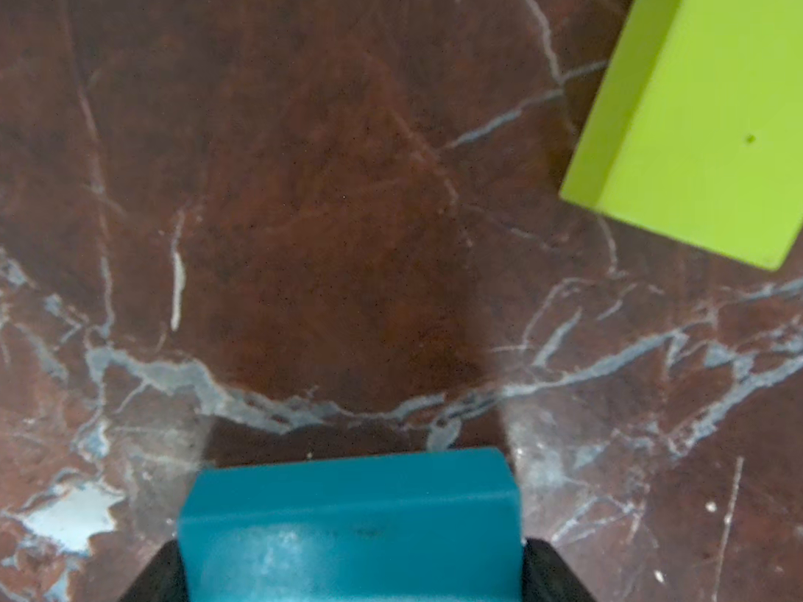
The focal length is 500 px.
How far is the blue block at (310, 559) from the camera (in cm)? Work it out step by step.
Physical span ≈ 5.8 cm
Endpoints: (186, 569), (521, 543)
Span in pixels = sqrt((521 - 186)^2 + (569 - 543)^2) = 336 px
Distance from the camera = focal length * physical span / span in pixels = 500 * 5.8 / 336 = 8.6 cm
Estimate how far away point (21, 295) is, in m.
0.088
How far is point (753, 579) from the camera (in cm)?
10.9
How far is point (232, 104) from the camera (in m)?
0.080
